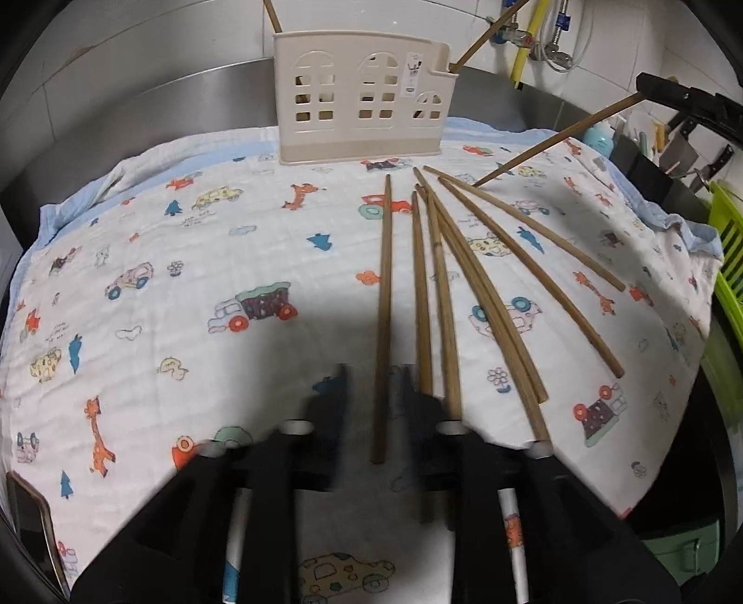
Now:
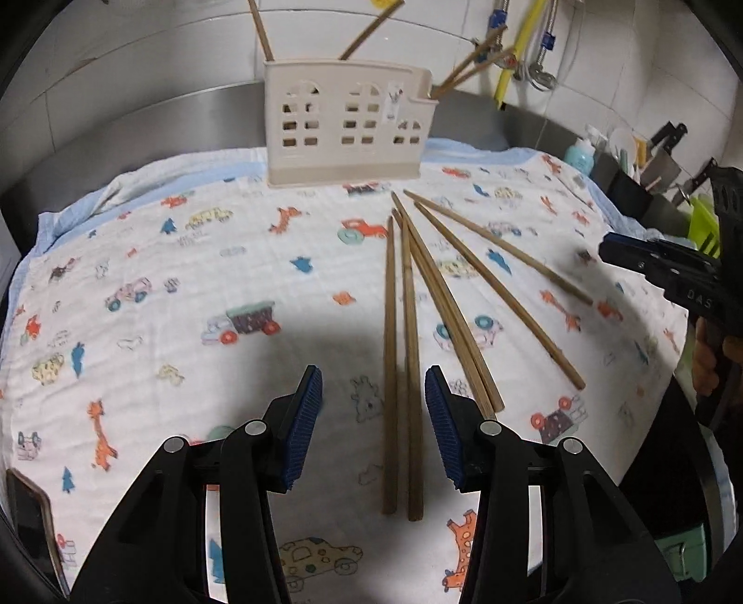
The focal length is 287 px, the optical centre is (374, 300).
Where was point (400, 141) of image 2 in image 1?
[421, 115]
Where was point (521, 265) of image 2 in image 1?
[552, 245]
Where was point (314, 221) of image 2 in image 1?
[332, 197]
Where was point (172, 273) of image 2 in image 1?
[177, 256]
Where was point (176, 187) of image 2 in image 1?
[182, 170]
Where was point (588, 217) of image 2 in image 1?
[610, 200]
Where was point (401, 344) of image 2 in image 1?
[436, 327]
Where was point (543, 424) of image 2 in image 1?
[585, 415]
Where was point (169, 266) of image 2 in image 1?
[173, 249]
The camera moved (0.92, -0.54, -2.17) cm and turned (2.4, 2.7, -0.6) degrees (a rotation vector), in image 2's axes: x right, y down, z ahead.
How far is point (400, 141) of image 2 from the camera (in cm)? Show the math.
Match in image 1: (421, 115)
Lens distortion: too large to triangulate
Estimated depth: about 29.4 cm
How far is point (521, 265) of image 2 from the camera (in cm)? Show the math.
Match in image 1: (552, 245)
Lens distortion: too large to triangulate
Estimated depth: about 25.6 cm
